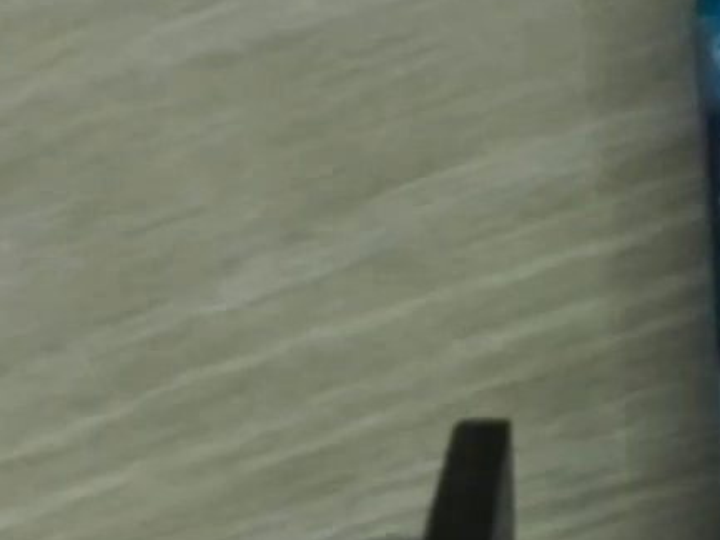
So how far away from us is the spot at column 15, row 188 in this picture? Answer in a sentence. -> The camera sees the spot at column 15, row 188 at a depth of 17.5 centimetres.
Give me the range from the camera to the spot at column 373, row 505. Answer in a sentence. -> The estimated depth of the spot at column 373, row 505 from the camera is 18.2 centimetres.
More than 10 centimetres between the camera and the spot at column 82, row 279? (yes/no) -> yes
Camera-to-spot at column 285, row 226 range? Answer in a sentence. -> The distance from the camera to the spot at column 285, row 226 is 17.2 centimetres.
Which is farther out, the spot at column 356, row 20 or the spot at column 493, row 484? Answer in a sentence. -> Given the spot at column 356, row 20 and the spot at column 493, row 484, the farther one from the lens is the spot at column 356, row 20.
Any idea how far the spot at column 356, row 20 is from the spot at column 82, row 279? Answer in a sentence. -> The spot at column 356, row 20 and the spot at column 82, row 279 are 5.2 centimetres apart.
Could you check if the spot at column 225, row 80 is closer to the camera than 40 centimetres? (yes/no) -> yes
